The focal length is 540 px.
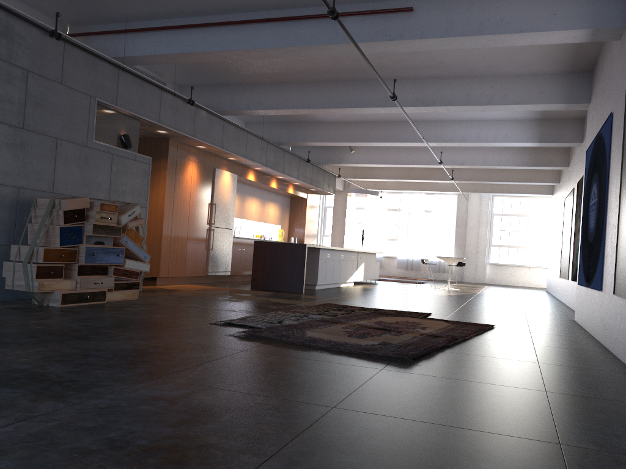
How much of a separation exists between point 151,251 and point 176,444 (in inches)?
325

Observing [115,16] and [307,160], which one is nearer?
[115,16]

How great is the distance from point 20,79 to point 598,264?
7259 mm

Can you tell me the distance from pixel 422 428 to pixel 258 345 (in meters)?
2.17

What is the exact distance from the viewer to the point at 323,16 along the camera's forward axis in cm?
685

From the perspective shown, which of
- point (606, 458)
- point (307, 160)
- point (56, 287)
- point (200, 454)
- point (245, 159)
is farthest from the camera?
point (307, 160)

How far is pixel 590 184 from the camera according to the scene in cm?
787

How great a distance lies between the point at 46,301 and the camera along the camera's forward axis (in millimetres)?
6112

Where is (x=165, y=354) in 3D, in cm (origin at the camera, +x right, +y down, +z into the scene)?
(-122, 78, 388)

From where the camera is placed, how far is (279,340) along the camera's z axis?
4.71 metres

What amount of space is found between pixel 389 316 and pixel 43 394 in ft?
16.4

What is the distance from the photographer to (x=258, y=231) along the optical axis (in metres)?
15.3

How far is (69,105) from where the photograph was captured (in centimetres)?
704

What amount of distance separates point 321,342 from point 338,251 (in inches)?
324

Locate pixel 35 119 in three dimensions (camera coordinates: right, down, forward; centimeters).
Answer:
(-364, -153, 656)

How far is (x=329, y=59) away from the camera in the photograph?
8831mm

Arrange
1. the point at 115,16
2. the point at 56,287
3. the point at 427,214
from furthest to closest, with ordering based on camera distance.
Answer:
the point at 427,214 → the point at 115,16 → the point at 56,287

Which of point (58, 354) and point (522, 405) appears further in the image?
point (58, 354)

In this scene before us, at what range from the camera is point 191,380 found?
10.5ft

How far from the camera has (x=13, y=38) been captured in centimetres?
621

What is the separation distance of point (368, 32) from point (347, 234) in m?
15.5

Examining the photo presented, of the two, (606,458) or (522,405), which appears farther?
(522,405)

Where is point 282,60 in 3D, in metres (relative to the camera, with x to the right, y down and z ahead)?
(-0.90, -3.10, 9.04)
